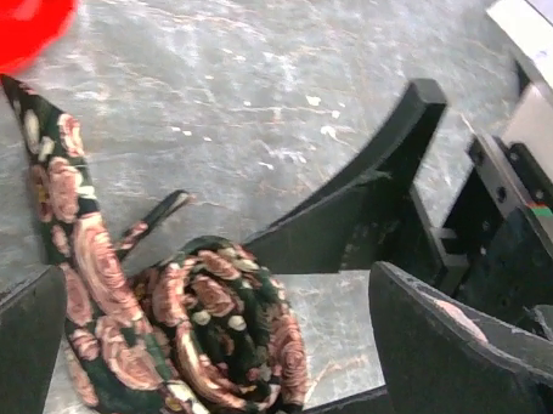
The Euclidean distance from the gripper fingertips to the fabric at 186,357 is 5.2 cm.
